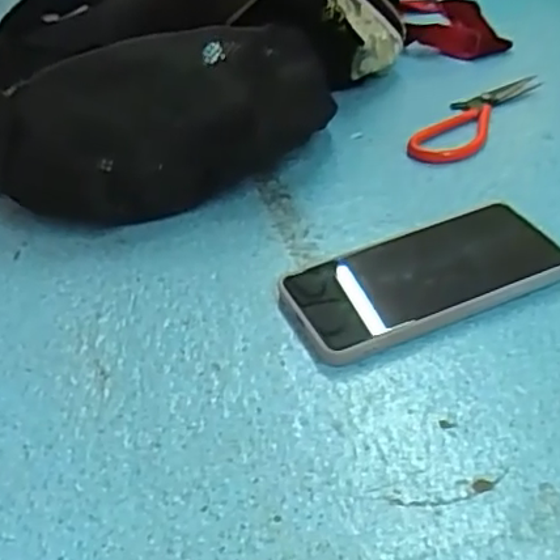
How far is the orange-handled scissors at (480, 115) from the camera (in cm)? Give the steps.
Edges: (420, 163), (536, 77)
Physical size across the line of sight ≈ 11.6 cm
Size in pixels = √((536 − 420)² + (163 − 77)²) = 144 px
Focal length ≈ 750 px
Depth = focal length × physical size ÷ size in pixels = 750 × 11.6 ÷ 144 = 60.4 cm
